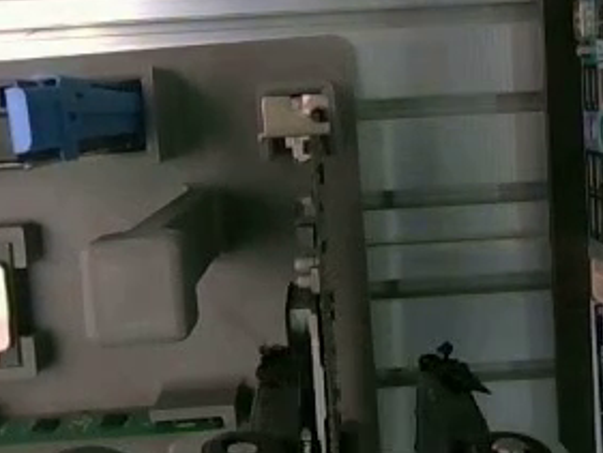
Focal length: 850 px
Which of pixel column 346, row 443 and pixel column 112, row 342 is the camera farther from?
Pixel column 346, row 443.

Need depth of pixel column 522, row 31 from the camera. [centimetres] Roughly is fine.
~36 cm.

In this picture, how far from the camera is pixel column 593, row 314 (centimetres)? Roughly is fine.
~36 cm.

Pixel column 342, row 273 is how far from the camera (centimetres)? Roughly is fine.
~37 cm.

